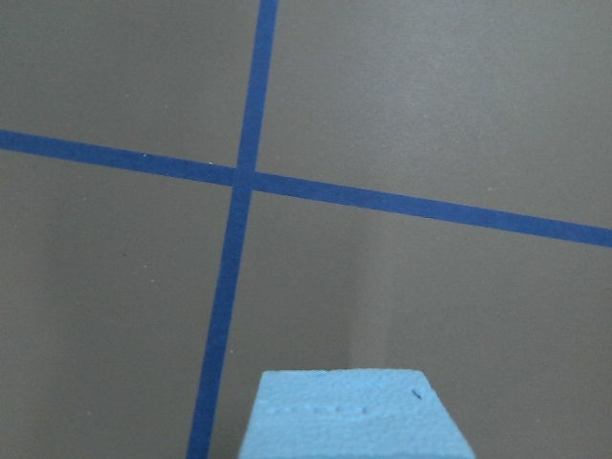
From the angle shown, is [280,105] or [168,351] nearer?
[168,351]

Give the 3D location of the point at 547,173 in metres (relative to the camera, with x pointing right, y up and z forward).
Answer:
(0.131, 0.030, 0.240)

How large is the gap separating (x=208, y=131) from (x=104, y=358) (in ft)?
0.404

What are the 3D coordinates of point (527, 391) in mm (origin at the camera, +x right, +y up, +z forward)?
(112, -83, 224)

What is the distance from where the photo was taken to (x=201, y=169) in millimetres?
227

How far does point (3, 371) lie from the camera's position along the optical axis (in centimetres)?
20.7

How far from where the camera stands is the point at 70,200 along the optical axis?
0.220 metres

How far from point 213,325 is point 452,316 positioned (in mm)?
121

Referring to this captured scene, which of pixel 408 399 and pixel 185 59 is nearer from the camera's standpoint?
pixel 408 399

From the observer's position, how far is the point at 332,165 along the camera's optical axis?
0.761 feet

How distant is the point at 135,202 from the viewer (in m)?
0.222

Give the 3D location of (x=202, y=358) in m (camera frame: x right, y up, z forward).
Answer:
(-0.051, -0.063, 0.215)

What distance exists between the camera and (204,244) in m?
0.222

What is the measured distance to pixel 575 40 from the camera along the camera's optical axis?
9.90 inches

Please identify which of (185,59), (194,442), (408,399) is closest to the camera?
(408,399)

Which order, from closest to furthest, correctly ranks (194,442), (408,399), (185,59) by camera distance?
1. (408,399)
2. (194,442)
3. (185,59)

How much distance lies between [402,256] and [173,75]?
15.3cm

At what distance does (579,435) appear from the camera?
223 millimetres

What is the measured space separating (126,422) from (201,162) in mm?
131

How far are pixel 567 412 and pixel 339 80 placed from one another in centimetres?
20.9

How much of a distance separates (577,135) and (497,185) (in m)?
0.055

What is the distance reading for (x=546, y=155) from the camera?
241 mm

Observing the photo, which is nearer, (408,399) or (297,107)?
(408,399)
